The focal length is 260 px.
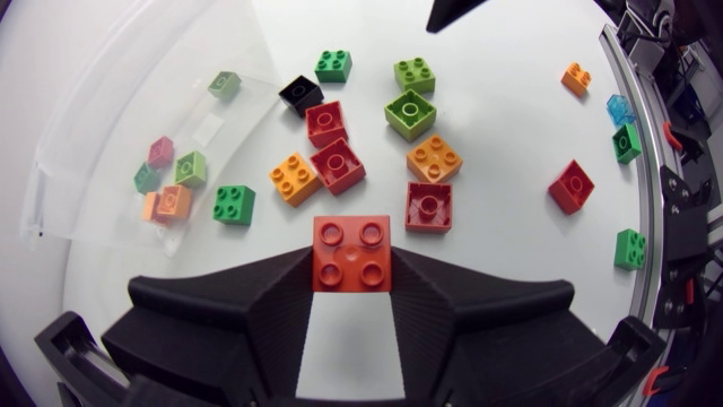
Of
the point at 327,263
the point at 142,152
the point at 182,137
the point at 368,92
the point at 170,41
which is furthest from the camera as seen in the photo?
the point at 368,92

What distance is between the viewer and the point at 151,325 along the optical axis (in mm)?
35

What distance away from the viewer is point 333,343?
16.4 cm

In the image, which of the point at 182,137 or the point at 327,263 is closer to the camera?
the point at 327,263

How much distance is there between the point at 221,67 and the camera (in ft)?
0.586

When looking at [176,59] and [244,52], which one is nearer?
[176,59]

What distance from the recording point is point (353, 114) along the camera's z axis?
0.236m

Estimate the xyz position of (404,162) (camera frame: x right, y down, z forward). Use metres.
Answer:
(0.044, -0.018, 0.207)

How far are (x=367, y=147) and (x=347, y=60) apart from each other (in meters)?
0.104

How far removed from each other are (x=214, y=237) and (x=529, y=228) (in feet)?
0.910

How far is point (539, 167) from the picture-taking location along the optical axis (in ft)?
0.589

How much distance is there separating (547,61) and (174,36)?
0.379 m

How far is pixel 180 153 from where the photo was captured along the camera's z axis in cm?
18.3

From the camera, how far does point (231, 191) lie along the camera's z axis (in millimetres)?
205

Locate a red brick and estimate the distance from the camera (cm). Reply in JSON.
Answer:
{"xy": [353, 254], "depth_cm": 10.0}

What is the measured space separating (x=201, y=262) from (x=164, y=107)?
0.147 metres

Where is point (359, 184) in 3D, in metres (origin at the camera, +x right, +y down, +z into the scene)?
(0.007, 0.000, 0.208)

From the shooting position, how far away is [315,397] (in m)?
0.148
